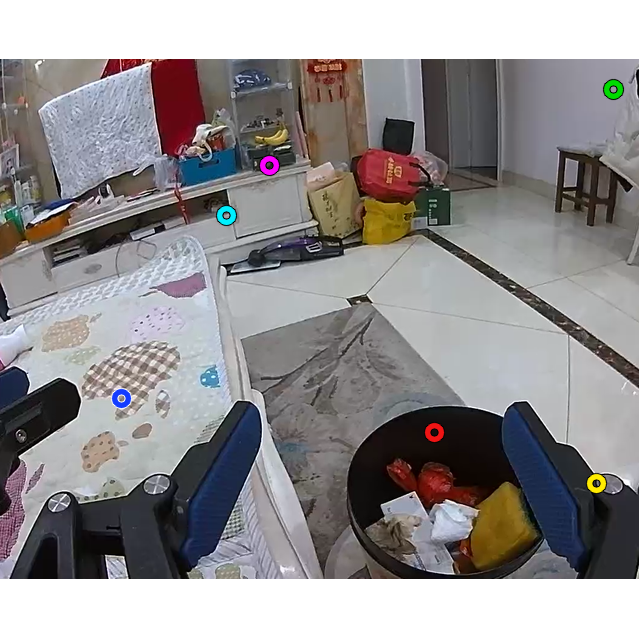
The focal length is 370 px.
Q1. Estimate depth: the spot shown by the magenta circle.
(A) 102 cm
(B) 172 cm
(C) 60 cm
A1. B

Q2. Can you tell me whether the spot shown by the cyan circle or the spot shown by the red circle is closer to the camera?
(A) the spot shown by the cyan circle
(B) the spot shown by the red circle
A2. B

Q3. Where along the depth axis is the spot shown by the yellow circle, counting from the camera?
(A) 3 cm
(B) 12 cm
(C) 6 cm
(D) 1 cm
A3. C

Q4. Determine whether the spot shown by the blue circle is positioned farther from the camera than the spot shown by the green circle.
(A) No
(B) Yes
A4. A

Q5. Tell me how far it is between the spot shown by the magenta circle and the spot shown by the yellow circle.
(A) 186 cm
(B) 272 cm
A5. A

